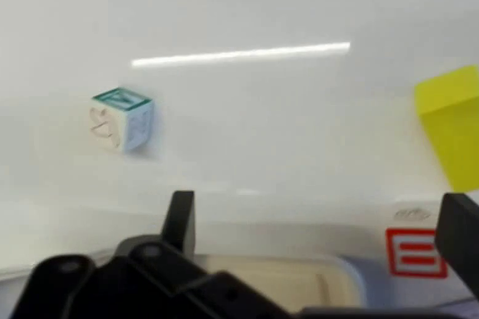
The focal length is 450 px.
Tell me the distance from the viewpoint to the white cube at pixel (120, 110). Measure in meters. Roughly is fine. 0.29 m
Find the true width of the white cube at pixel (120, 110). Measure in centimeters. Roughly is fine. 4 cm
